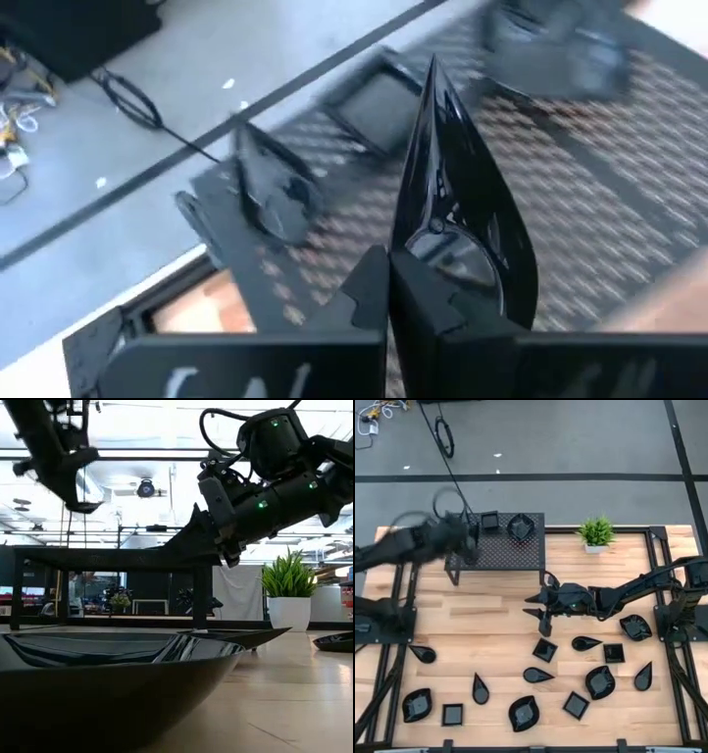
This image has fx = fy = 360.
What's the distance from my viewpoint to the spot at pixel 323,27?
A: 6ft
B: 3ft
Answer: A
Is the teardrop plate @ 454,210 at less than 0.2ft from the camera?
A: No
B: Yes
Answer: A
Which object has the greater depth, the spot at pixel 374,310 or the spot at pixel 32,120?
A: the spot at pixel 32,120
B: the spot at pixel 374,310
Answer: A
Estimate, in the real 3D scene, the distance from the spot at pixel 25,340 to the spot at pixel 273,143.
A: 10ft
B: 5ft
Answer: B
